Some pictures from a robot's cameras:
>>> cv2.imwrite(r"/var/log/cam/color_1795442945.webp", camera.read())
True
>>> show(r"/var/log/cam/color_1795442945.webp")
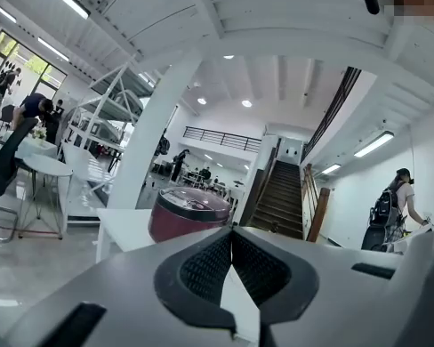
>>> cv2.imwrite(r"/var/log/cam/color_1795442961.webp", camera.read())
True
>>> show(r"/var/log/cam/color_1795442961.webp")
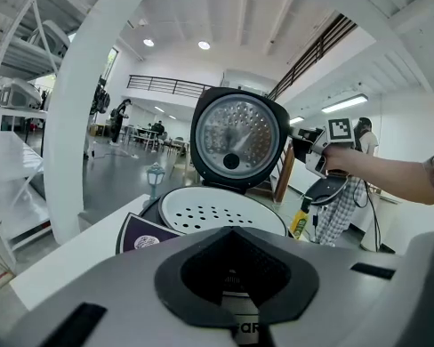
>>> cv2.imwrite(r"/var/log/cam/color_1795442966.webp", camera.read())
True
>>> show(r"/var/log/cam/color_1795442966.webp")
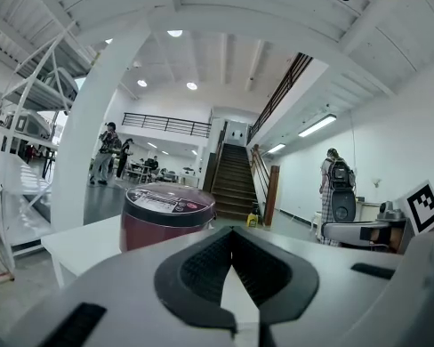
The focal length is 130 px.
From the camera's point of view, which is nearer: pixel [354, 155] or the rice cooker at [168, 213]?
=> the rice cooker at [168, 213]
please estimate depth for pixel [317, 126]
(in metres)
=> 2.32 m
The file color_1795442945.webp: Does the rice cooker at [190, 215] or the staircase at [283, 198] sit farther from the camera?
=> the staircase
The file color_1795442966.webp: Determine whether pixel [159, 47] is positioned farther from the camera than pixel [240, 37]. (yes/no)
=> yes
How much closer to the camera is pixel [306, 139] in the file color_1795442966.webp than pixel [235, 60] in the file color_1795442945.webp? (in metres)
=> 1.31 m
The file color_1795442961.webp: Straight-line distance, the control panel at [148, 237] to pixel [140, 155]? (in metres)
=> 4.30 m
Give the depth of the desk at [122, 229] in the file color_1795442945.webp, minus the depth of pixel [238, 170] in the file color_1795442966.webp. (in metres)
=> -4.17 m
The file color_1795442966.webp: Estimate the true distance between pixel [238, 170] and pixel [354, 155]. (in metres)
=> 3.42 m
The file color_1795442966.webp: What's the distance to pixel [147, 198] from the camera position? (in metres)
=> 0.31 m
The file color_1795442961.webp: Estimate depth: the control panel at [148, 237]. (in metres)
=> 0.12 m
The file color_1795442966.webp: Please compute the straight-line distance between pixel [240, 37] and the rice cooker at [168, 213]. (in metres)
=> 6.56 m
